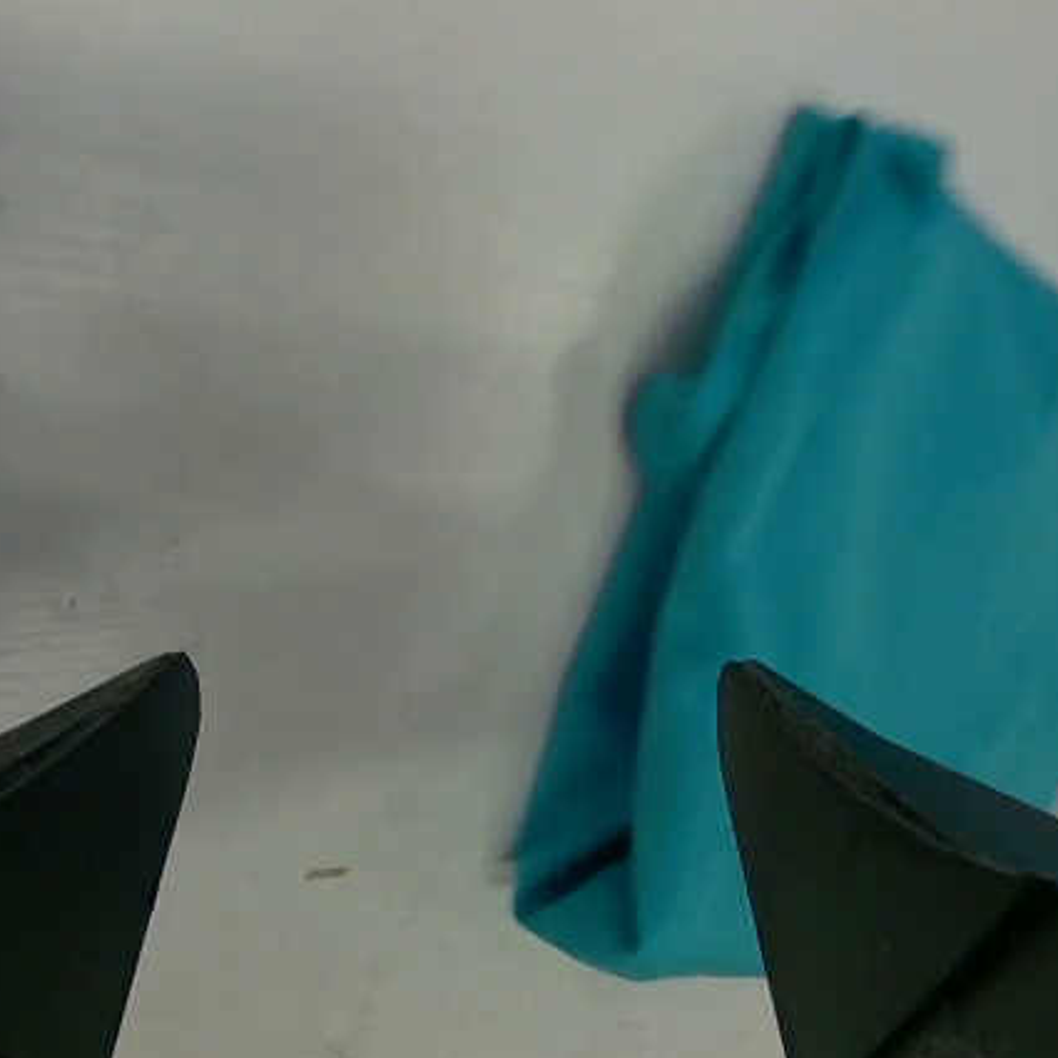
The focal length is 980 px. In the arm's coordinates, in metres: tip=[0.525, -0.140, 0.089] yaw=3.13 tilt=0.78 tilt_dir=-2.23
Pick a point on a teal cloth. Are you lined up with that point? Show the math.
Teal cloth: pixel (922, 484)
Spot straight below the gripper: (314, 568)
Offset right in the picture ≈ 0.153 m
Offset up in the picture ≈ 0.008 m
Picture right, in the arm's axes = (cos(yaw), sin(yaw)) = (cos(3.13), sin(3.13)) = (-1.000, 0.012)
Picture up, in the arm's axes = (-sin(yaw), cos(yaw)) = (-0.012, -1.000)
Move = offset right × picture right + offset up × picture up = 0.153 × (-1.000, 0.012) + 0.008 × (-0.012, -1.000) = (-0.153, -0.006) m
Goal = tip + move = (0.525, -0.140) + (-0.153, -0.006) = (0.372, -0.146) m
Length of the move = √((-0.153)² + (-0.006)²) = 0.153 m
Lined up (within 0.02 m)? 0.153 ≥ 0.02, so no
